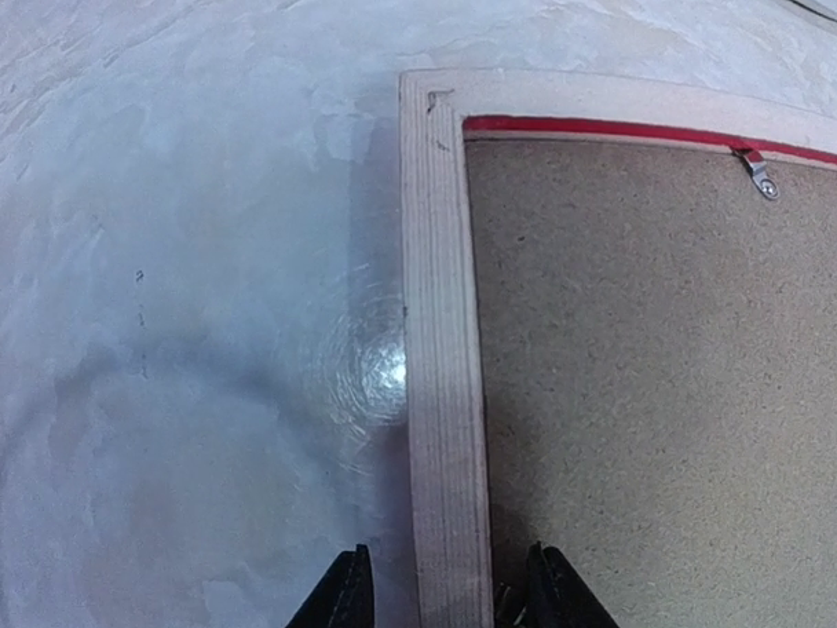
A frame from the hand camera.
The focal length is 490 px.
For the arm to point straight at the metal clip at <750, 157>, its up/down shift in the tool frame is 0.081 m up.
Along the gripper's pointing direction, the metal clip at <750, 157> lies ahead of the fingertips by 0.065 m.
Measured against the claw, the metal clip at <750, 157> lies right.
